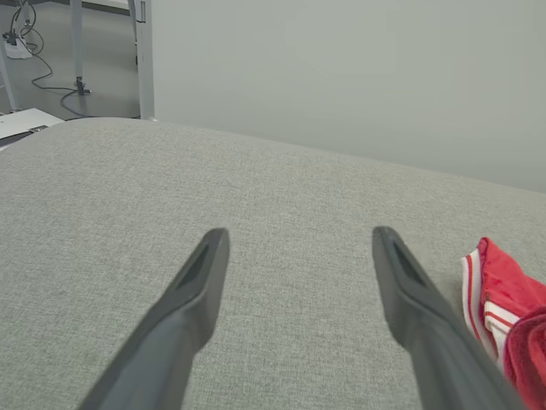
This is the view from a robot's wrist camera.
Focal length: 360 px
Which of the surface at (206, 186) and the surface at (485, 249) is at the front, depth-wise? Between the surface at (485, 249) and the surface at (206, 186), the nearer to the camera turns out to be the surface at (485, 249).
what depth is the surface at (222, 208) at The distance from the camera to the surface at (222, 208) is 30.3 centimetres.
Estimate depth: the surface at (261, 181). The surface at (261, 181) appears at a camera distance of 34.7 centimetres.
